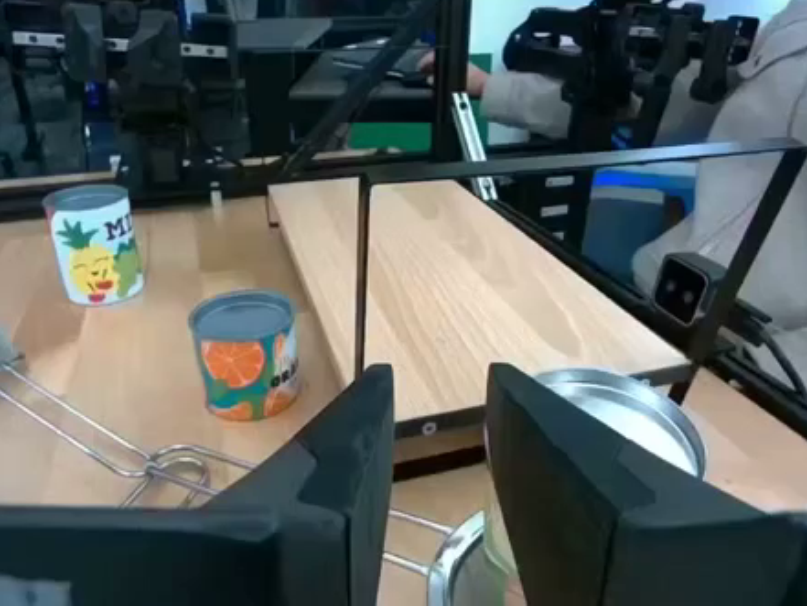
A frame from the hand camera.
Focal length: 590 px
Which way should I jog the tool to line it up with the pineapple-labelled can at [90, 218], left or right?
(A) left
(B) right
A
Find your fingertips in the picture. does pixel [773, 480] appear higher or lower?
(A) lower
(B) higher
A
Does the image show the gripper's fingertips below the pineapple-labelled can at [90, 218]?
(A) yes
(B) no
A
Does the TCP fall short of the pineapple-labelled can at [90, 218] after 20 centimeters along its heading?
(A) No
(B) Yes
B
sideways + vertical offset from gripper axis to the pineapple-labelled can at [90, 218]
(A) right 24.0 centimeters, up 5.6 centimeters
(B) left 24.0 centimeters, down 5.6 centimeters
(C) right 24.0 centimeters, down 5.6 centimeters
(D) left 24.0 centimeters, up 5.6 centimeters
B
